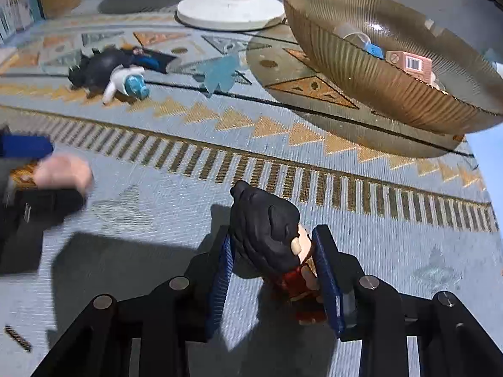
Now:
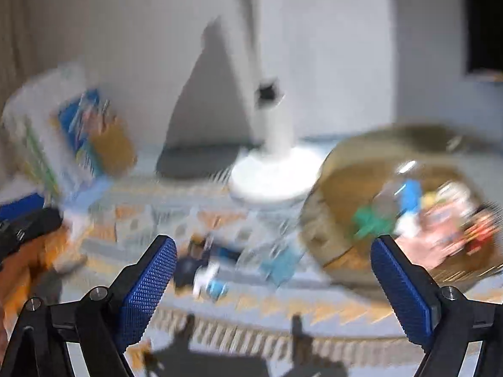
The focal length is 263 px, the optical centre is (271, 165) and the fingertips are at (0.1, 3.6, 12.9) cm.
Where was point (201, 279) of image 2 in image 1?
[119, 75]
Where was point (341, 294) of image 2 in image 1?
[290, 114]
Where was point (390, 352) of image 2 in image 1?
[352, 191]
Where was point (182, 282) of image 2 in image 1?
[94, 85]
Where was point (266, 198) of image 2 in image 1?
[213, 26]
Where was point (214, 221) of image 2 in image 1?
[149, 38]
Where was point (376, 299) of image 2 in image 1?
[333, 129]
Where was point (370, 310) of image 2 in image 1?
[326, 139]
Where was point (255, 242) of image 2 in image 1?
[192, 56]
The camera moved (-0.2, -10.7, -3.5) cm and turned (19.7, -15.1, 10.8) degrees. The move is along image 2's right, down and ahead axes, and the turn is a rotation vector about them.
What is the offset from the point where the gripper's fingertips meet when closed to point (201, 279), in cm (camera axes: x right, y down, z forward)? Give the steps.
Same point in image 1: (119, 75)
Lens distortion: too large to triangulate
Estimated depth ~ 25.9 cm
Right of the camera ~ -7.6 cm
Down from the camera ~ 12.4 cm
Offset = (right, down, depth) - fingertips = (-7.6, 12.4, 25.9) - (0.1, 3.6, 12.9) = (-7.7, 8.8, 13.0) cm
If I closed now, would that point be between the fingertips? no
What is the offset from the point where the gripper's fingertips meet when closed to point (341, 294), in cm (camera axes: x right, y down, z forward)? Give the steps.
Same point in image 1: (290, 114)
Lens distortion: too large to triangulate
Estimated depth ~ 23.6 cm
Right of the camera ~ 7.1 cm
Down from the camera ~ 13.0 cm
Offset = (right, down, depth) - fingertips = (7.1, 13.0, 23.6) - (0.1, 3.6, 12.9) = (7.0, 9.4, 10.7) cm
If I closed now, would that point be between the fingertips? no
